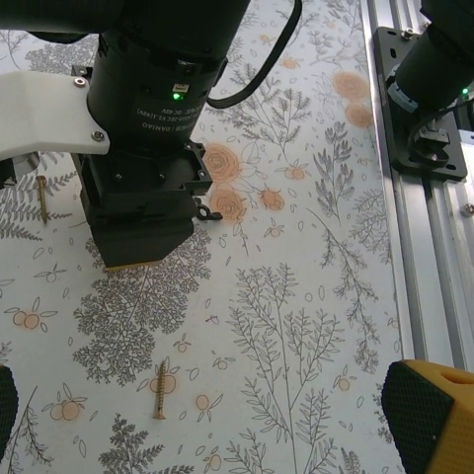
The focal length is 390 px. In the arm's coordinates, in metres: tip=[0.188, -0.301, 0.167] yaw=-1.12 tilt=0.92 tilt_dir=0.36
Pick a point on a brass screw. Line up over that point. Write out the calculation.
Brass screw: at (161, 391)
Where the gripper would land: (169, 414)
Offset right in the picture: about -0.006 m
Offset up in the picture: about 0.013 m
Picture right, in the arm's axes = (cos(yaw), sin(yaw)) = (cos(-1.12), sin(-1.12)) = (0.436, -0.900)
Picture up, in the arm's axes = (-sin(yaw), cos(yaw)) = (0.900, 0.436)
Move = offset right * picture right + offset up * picture up = -0.006 * (0.436, -0.900) + 0.013 * (0.900, 0.436) = (0.009, 0.011) m
Goal = tip + move = (0.188, -0.301) + (0.009, 0.011) = (0.197, -0.290) m
Distance to move = sqrt(0.009^2 + 0.011^2) = 0.014 m
Lined up before moving (within 0.02 m)? 0.014 < 0.02, so yes
